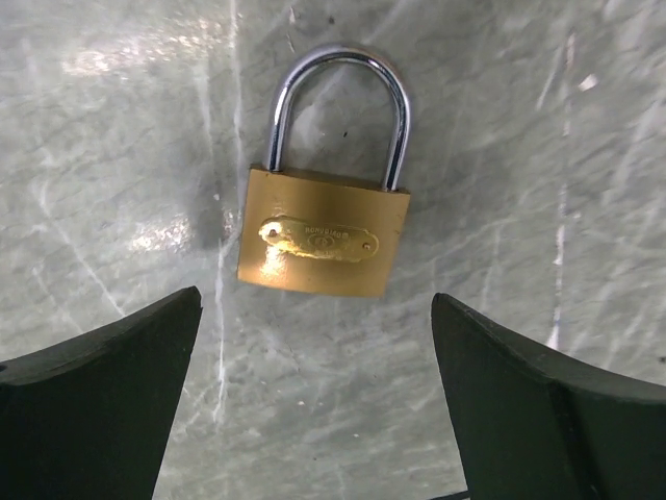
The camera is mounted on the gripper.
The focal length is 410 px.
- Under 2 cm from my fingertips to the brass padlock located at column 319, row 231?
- no
